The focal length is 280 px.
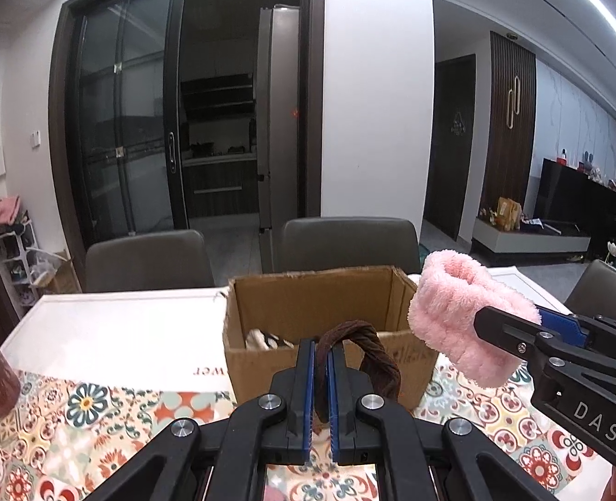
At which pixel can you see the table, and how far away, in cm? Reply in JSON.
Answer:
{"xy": [129, 325], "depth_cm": 48.7}

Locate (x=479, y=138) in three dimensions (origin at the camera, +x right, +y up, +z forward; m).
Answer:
(1.649, 1.142, 2.257)

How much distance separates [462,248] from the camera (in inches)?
103.77

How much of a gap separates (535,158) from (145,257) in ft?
10.947

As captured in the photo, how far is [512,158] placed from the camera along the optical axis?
2.153 meters

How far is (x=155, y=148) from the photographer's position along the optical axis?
4.246 feet

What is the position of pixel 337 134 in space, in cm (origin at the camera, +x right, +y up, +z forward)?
(13.9, 56.7, 129.1)

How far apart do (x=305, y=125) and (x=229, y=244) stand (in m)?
1.735

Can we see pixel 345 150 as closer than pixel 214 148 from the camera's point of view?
Yes

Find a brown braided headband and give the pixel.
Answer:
(360, 354)

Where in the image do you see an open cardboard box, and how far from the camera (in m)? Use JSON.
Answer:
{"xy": [318, 297], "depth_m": 0.389}

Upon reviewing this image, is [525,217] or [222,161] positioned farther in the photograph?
[222,161]

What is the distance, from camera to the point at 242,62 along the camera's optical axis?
2.748m

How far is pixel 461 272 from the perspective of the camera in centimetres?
15.6

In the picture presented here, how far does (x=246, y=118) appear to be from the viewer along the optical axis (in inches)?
125.43

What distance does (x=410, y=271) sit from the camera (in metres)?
0.725

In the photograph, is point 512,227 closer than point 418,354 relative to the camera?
No

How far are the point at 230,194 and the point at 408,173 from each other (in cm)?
234.8

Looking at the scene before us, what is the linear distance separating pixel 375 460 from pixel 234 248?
2.684 meters

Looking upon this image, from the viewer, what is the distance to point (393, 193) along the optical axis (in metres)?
1.448
